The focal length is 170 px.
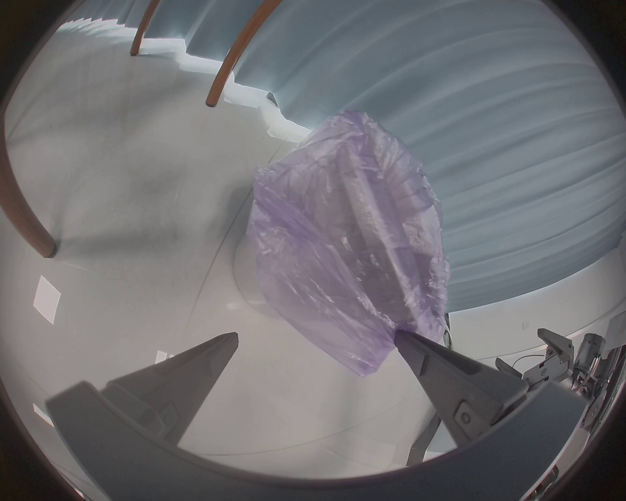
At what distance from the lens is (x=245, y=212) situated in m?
0.294

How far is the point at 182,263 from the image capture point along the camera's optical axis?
199mm

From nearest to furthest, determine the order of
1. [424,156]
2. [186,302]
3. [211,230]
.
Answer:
[186,302] < [211,230] < [424,156]

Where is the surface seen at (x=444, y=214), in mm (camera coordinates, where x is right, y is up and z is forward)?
(580, 165, 619)

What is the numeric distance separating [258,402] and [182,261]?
0.830 ft

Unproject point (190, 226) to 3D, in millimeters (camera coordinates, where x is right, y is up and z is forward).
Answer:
(-184, 38, 218)

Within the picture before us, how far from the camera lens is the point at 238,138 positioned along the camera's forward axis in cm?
32.4

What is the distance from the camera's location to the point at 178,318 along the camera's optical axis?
176 mm

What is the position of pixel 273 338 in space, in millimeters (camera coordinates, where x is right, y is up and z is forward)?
(-71, -155, 277)

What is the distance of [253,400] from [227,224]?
296mm

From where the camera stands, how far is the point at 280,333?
0.959 ft

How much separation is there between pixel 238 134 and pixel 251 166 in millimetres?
98

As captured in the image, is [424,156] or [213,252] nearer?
[213,252]

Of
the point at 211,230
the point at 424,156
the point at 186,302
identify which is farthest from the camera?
the point at 424,156

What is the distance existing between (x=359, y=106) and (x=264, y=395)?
2.518 feet

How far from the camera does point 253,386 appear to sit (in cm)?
22.0

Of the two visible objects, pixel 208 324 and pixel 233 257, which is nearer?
pixel 208 324

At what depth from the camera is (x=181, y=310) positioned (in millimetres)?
182

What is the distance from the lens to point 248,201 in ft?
1.001

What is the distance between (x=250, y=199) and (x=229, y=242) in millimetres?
102

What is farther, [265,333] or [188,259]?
[265,333]

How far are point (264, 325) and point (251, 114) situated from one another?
527 mm

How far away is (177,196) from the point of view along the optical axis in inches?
8.31
